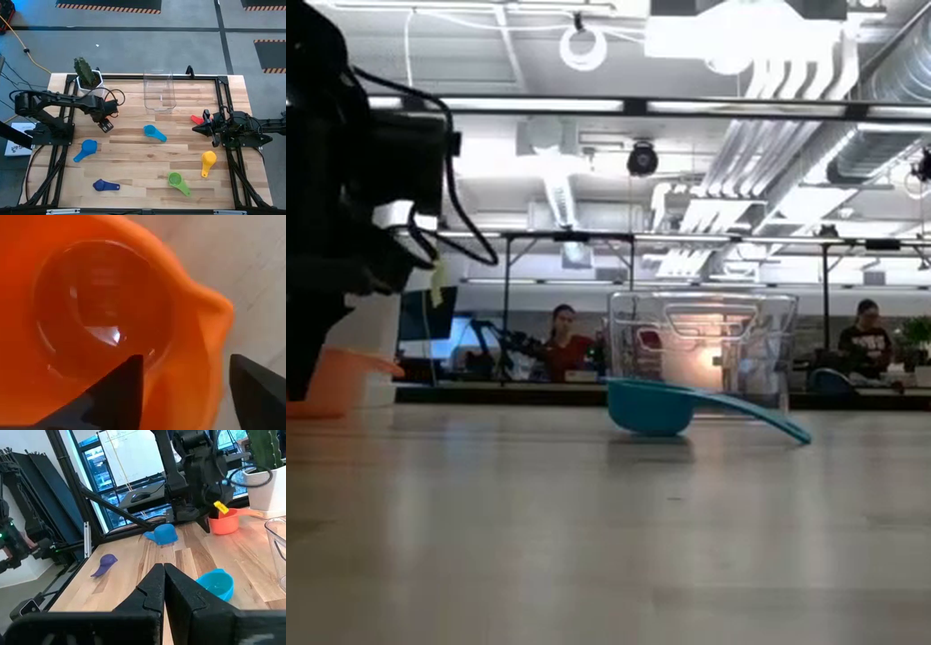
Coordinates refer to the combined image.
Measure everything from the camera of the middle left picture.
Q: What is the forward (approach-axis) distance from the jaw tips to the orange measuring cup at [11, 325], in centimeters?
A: roughly 0.5 cm
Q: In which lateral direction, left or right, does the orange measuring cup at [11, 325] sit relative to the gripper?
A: left
